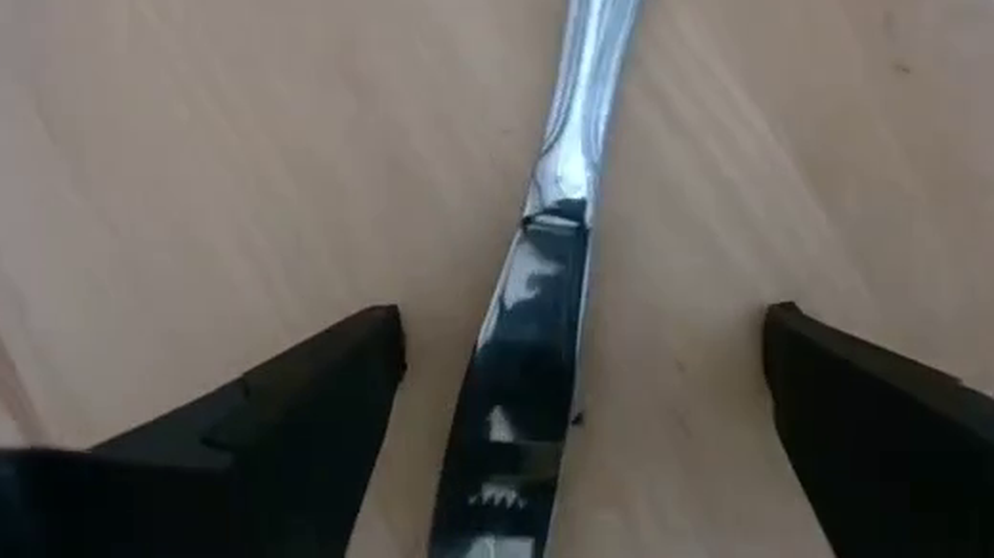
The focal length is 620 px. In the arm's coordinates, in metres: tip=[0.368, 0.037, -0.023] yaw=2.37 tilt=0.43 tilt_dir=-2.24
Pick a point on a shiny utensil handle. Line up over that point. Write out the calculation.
Shiny utensil handle: pixel (572, 146)
Where the gripper would land: (583, 322)
Gap right in the image ≈ -0.002 m
Gap up in the image ≈ 0.029 m
Image right, in the arm's axes = (cos(yaw), sin(yaw)) = (cos(2.37), sin(2.37)) = (-0.717, 0.697)
Image up, in the arm's axes = (-sin(yaw), cos(yaw)) = (-0.697, -0.717)
Move = gap right × image right + gap up × image up = -0.002 × (-0.717, 0.697) + 0.029 × (-0.697, -0.717) = (-0.019, -0.022) m
New position = tip + move = (0.368, 0.037) + (-0.019, -0.022) = (0.349, 0.015) m
Length of the move = √((-0.019)² + (-0.022)²) = 0.029 m
Lined up before moving (within 0.02 m)? 0.029 ≥ 0.02, so no
